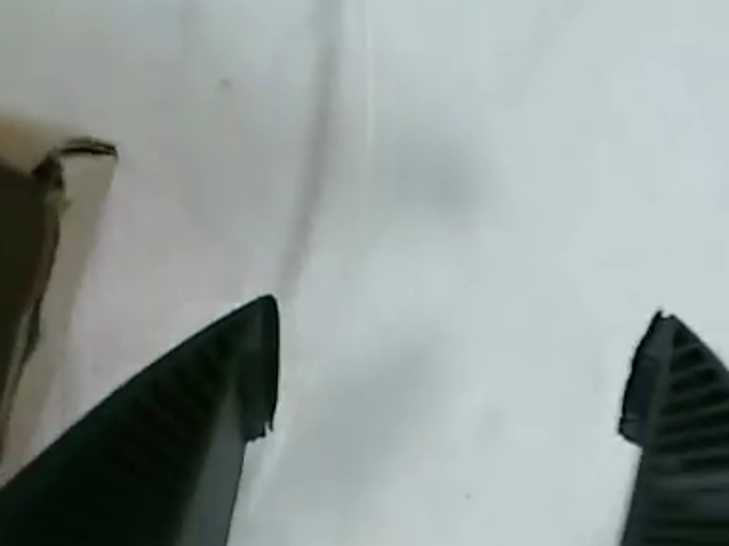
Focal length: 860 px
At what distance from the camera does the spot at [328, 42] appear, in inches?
It's 6.2 inches away.
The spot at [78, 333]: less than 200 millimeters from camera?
yes
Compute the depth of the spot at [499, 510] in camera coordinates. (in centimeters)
Somewhere near 16.4 centimeters.
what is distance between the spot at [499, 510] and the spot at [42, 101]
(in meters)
Straight line: 0.112 meters.
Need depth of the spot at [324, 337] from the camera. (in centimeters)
Around 15.9 centimeters.
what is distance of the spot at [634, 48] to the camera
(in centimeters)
The depth is 16.3 centimeters.
